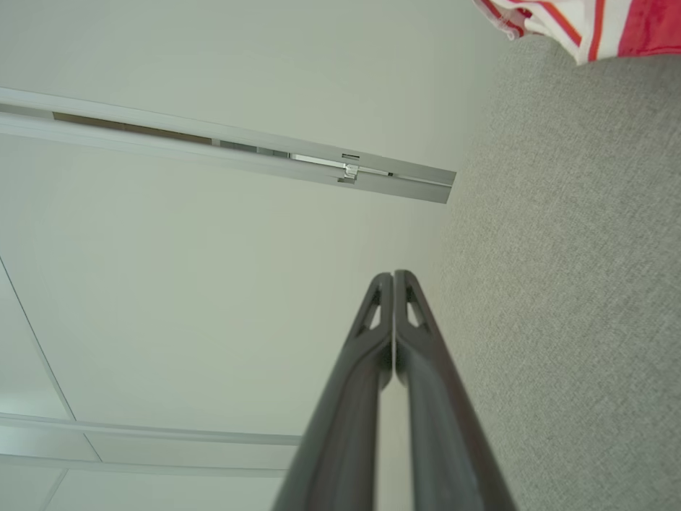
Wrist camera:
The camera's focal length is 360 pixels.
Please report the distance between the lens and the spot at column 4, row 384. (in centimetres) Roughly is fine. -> Around 117 cm.
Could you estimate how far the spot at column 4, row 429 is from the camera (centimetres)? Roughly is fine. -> Its depth is about 131 cm.
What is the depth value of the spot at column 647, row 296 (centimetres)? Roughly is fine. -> Estimated at 14 cm.
